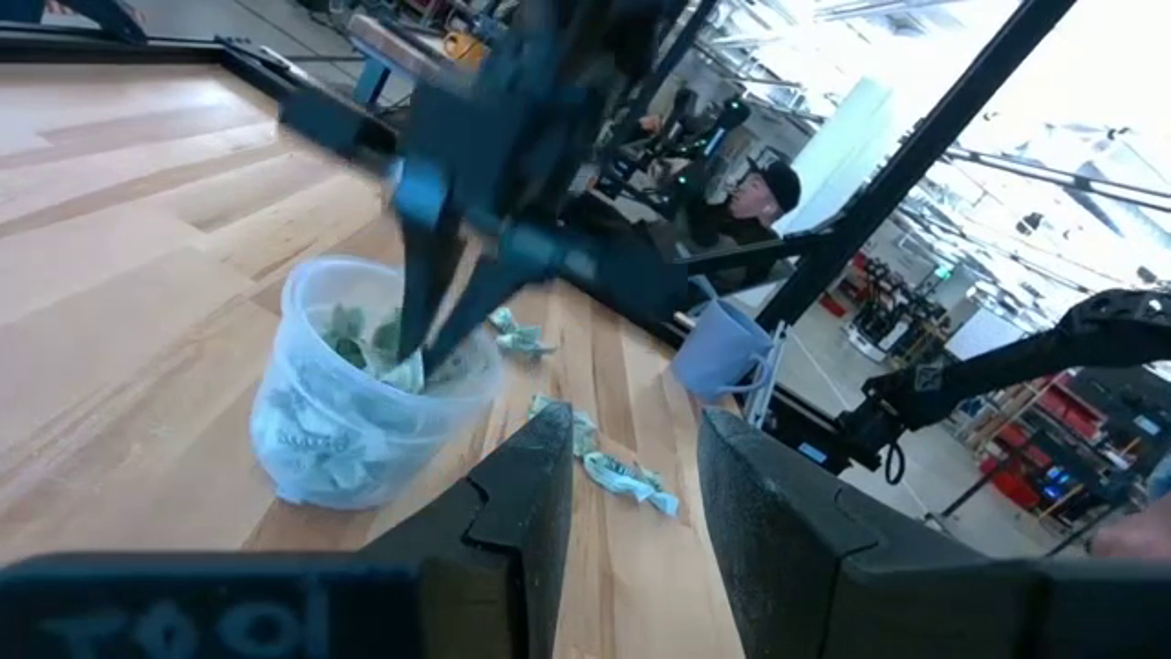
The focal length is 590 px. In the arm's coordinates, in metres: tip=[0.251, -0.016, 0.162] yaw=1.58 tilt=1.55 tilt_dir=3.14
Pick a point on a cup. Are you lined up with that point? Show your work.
Cup: pixel (348, 403)
Going straight down, the gripper lands: below the image
Error right in the image: about -0.061 m
Error up in the image: about 0.124 m
Image right, in the arm's axes = (cos(yaw), sin(yaw)) = (cos(1.58), sin(1.58)) = (-0.009, 1.000)
Image up, in the arm's axes = (-sin(yaw), cos(yaw)) = (-1.000, -0.009)
Move = error right * image right + error up * image up = -0.061 * (-0.009, 1.000) + 0.124 * (-1.000, -0.009) = (-0.123, -0.062) m
Target = tip + move = (0.251, -0.016) + (-0.123, -0.062) = (0.128, -0.078) m
Length of the move = sqrt((-0.123)^2 + (-0.062)^2) = 0.138 m
Lined up (within 0.02 m)? 0.138 >= 0.02, so no
